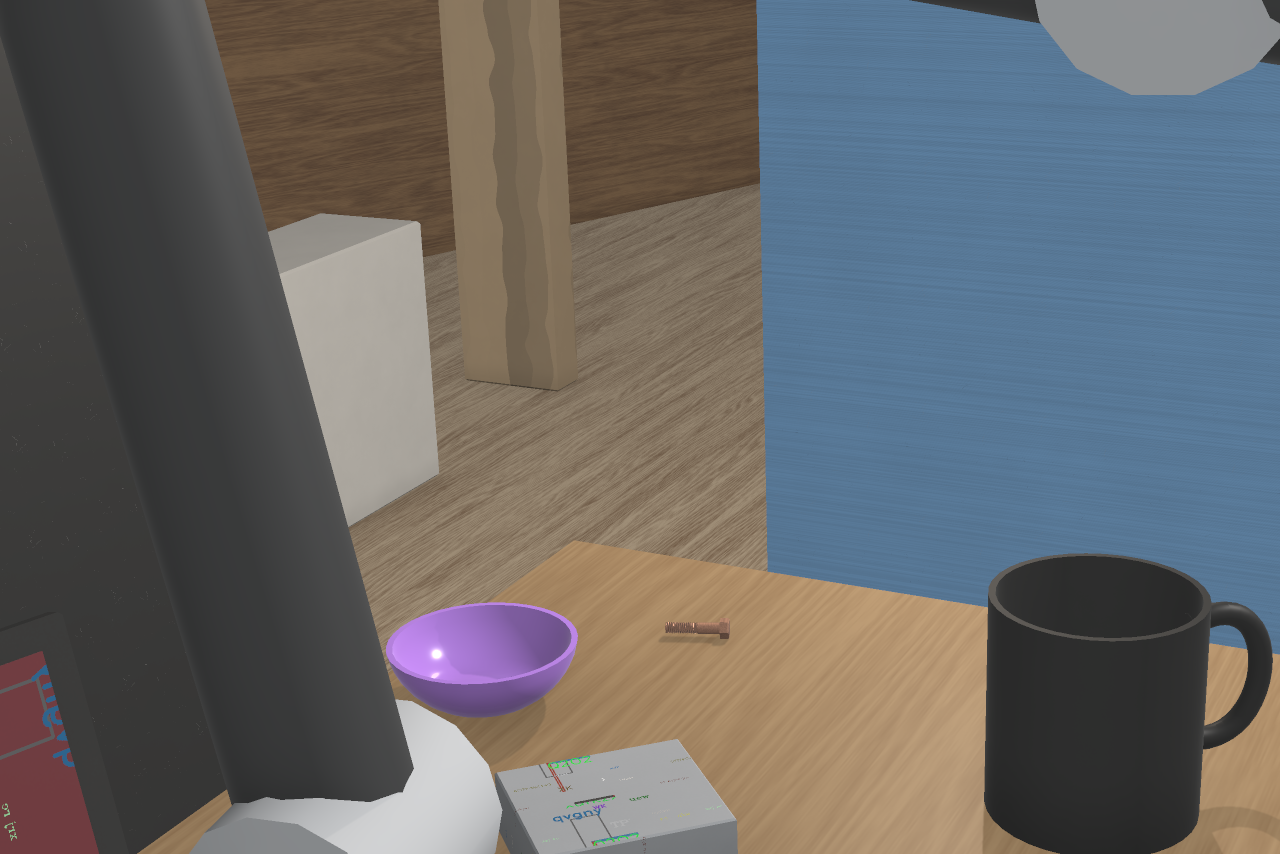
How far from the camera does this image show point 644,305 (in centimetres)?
411.0

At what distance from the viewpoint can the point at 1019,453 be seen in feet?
4.28

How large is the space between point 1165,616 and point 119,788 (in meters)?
0.70

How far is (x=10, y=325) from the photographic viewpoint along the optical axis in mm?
1103

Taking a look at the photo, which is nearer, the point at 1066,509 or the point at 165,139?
the point at 165,139

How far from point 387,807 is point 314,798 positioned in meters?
0.02

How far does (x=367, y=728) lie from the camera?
60.2cm

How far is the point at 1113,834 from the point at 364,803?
1.082 ft

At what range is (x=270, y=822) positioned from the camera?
0.58 m

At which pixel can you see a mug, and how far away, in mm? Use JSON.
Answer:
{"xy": [1105, 703], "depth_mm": 763}

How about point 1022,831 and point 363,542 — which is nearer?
point 1022,831

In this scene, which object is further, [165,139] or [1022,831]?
[1022,831]

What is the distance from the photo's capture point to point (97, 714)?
120.5 cm

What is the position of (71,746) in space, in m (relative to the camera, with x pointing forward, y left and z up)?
(0.568, 0.164, -0.092)

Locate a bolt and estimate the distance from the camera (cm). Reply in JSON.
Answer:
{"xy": [701, 628], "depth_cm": 99.4}

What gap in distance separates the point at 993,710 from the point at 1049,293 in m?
0.52

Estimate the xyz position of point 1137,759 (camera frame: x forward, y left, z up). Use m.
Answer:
(0.771, -0.195, -0.131)

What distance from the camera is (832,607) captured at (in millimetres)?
1026

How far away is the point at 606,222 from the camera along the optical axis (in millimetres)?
4867
